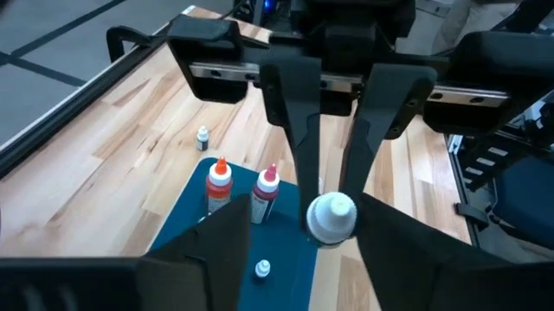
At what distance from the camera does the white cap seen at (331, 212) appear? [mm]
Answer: roughly 96 mm
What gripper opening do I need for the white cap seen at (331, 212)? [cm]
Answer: roughly 1.8 cm
